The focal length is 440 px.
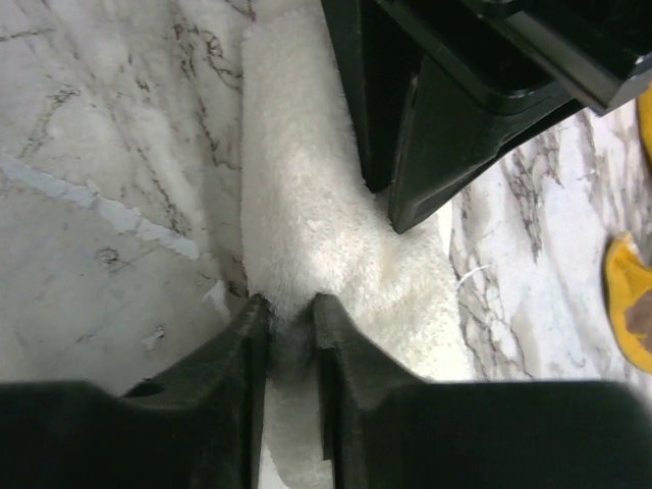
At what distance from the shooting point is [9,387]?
33 mm

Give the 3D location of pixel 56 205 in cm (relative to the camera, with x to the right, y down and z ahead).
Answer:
(-7.8, -1.1, 12.4)

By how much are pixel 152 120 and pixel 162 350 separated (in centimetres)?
7.5

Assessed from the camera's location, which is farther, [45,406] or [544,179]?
[544,179]

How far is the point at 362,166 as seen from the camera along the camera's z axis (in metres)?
0.15

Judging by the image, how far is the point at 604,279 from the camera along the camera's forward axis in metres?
0.34

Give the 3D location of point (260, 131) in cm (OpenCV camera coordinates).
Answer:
(-2.2, -3.7, 14.5)

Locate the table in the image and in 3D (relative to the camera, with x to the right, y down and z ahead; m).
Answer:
(33, 204), at (-0.082, -0.011, 0.121)

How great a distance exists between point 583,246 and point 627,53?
29.7 cm

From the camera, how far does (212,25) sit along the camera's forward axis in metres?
0.15

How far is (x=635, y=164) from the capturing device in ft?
1.20

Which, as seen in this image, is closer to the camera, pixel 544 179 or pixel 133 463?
pixel 133 463

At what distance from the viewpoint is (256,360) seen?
0.09m

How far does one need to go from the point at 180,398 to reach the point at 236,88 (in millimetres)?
120

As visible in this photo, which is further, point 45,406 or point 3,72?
point 3,72

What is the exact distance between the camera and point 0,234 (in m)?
0.12

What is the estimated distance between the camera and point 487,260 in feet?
0.81

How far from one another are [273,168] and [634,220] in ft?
1.16
